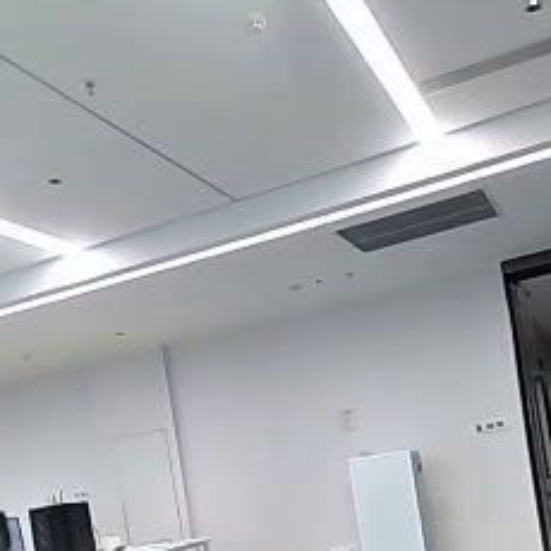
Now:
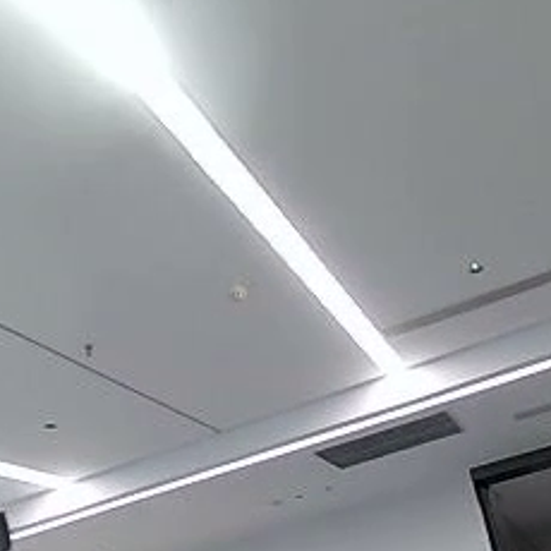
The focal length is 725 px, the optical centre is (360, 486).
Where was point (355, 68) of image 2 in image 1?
out of view
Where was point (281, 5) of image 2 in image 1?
out of view
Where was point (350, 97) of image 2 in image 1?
out of view
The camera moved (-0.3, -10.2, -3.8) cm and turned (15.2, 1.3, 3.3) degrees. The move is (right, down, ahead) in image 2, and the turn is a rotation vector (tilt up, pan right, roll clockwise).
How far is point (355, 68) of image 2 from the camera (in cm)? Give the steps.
Match in image 1: out of view, so can't triangulate
Estimated depth ≈ 214.0 cm
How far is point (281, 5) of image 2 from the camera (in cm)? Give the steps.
Match in image 1: out of view, so can't triangulate
Estimated depth ≈ 189.3 cm
